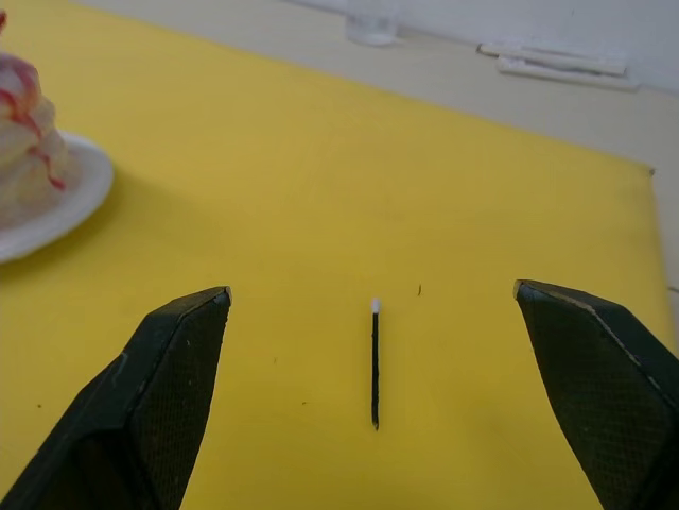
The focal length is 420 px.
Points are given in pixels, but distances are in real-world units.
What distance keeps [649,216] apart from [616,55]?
39.8 centimetres

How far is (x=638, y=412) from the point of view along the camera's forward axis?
0.062m

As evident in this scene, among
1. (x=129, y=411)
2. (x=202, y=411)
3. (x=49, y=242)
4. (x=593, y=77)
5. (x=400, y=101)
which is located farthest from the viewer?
(x=593, y=77)

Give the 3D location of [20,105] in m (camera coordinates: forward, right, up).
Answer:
(0.181, -0.140, 0.067)

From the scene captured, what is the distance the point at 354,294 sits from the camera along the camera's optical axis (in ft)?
0.631

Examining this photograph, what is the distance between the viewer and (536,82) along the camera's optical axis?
50.4 cm

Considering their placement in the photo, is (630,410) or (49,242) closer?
(630,410)

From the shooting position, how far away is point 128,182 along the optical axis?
24.6cm

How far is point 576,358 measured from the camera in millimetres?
77

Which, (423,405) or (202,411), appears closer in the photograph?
(202,411)

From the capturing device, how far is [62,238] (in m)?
0.210

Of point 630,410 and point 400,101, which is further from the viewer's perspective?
point 400,101

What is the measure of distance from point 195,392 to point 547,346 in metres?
0.072

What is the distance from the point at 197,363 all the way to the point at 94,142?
254 mm

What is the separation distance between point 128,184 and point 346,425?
0.191 m

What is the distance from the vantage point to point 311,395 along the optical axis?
0.151 meters

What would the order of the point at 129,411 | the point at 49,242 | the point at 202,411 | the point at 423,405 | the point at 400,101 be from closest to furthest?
the point at 129,411 < the point at 202,411 < the point at 423,405 < the point at 49,242 < the point at 400,101

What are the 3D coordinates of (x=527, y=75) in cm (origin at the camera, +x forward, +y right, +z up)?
(51.7, 23.8, 22.9)

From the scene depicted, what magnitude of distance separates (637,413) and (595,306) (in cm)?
1.9

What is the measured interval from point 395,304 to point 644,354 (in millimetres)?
128

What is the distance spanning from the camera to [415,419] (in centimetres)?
15.0

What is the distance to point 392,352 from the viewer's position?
0.171 meters

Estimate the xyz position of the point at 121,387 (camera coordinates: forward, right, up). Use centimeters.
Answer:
(6.1, -3.2, -1.9)
